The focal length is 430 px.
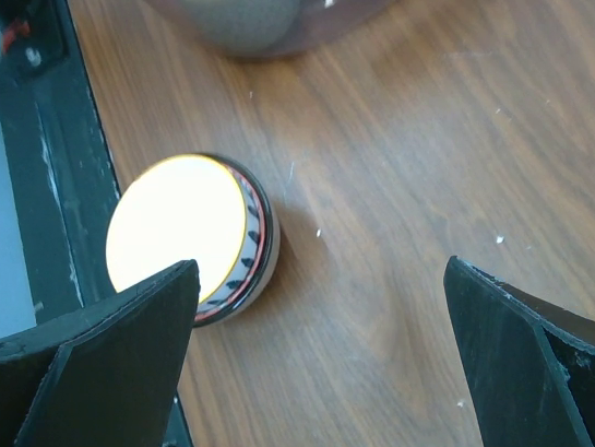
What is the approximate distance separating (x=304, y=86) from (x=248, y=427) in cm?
29.2

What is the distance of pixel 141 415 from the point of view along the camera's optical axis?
10.6 cm

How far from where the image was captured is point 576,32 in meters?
0.329

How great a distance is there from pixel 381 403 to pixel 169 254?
186 mm

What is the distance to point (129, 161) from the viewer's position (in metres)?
0.430

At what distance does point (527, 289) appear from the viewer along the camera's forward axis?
0.984ft

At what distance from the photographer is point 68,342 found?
8.0cm

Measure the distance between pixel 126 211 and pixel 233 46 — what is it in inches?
6.97

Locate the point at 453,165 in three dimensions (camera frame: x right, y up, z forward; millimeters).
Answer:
(125, 46, 335)

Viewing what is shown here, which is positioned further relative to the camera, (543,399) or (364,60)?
(364,60)

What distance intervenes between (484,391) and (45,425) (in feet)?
0.325

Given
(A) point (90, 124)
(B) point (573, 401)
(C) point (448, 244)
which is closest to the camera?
(B) point (573, 401)

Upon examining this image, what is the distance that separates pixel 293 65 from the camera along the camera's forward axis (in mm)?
400

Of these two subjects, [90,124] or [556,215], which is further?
[90,124]

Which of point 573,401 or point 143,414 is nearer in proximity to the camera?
point 573,401

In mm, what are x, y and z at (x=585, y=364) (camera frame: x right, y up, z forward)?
(47, -23, 67)

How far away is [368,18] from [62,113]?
13.04 inches

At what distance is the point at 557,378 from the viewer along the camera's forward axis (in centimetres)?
7.5

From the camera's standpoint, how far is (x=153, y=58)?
1.478 ft

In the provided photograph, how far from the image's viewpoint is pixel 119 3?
48.4 centimetres

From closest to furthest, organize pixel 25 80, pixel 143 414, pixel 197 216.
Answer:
pixel 143 414 → pixel 197 216 → pixel 25 80

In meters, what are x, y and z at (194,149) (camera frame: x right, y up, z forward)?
(-0.096, 0.070, 0.411)

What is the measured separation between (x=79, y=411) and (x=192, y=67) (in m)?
0.407
